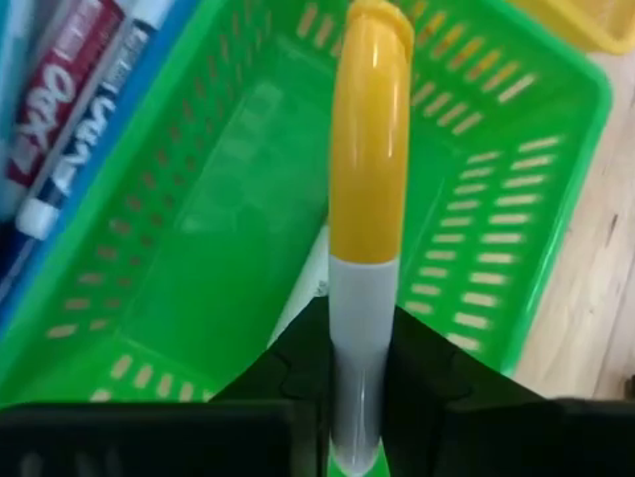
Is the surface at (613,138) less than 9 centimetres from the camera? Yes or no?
No
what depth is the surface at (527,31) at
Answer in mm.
122 millimetres
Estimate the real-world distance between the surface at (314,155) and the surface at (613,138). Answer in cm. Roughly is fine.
15 centimetres
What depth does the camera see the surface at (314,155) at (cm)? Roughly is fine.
16 centimetres
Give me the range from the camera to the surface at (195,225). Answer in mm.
150 millimetres
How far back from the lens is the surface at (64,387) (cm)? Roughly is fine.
11 centimetres
